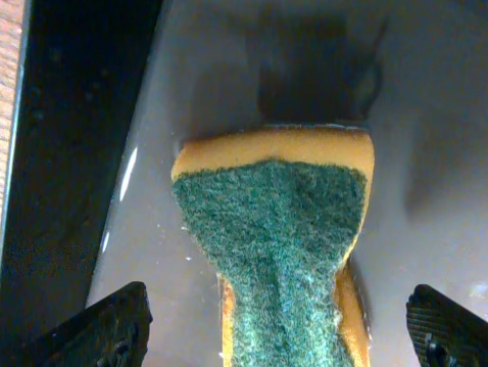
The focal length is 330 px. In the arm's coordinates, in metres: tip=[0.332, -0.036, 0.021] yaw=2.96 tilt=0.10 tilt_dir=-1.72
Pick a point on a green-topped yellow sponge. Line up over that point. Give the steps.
Green-topped yellow sponge: pixel (272, 234)
Where the gripper would land: (275, 300)
Gap right in the picture: about -0.002 m
Gap up in the picture: about 0.020 m
Picture right, in the arm's axes = (cos(yaw), sin(yaw)) = (cos(2.96), sin(2.96)) = (-0.984, 0.181)
Picture up, in the arm's axes = (-sin(yaw), cos(yaw)) = (-0.181, -0.984)
Move = gap right * picture right + gap up * picture up = -0.002 * (-0.984, 0.181) + 0.020 * (-0.181, -0.984) = (-0.002, -0.020) m
Target = tip + move = (0.332, -0.036) + (-0.002, -0.020) = (0.330, -0.056) m
Length of the move = sqrt((-0.002)^2 + (-0.020)^2) = 0.02010 m
Lined up to begin with (within 0.02 m)? 0.02010 >= 0.02, so no
